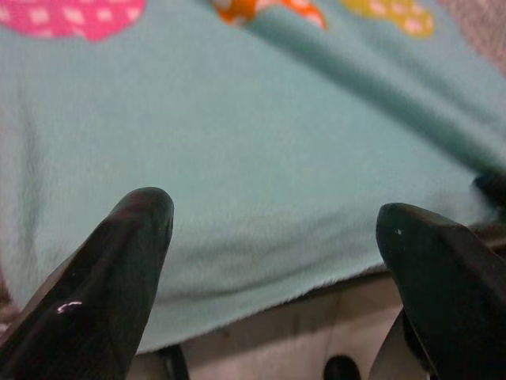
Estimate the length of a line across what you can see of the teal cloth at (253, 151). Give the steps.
Actual size ≈ 22.2 cm
Endpoints: (253, 22), (253, 313)
Size in pixels = 313 - 22 = 291 px
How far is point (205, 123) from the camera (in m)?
0.20
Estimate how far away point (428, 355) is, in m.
0.07
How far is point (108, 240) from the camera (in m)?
0.07
